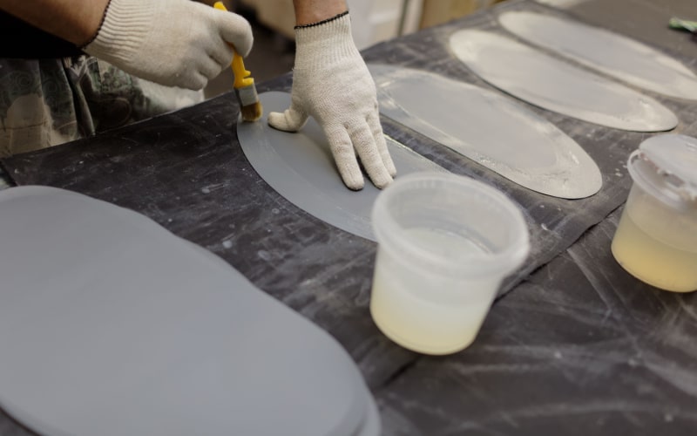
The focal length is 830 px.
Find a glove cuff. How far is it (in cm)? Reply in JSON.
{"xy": [324, 42], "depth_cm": 86.7}
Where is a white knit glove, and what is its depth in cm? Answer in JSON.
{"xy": [338, 101], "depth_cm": 84.1}
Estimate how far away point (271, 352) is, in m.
0.654
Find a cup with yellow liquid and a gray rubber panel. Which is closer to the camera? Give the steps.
Cup with yellow liquid: pixel (442, 258), depth ≈ 62.3 cm
Gray rubber panel: pixel (487, 131), depth ≈ 94.4 cm
Depths: 62.3 < 94.4
Closer: cup with yellow liquid
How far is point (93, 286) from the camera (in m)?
0.681
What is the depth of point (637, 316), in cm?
74.1
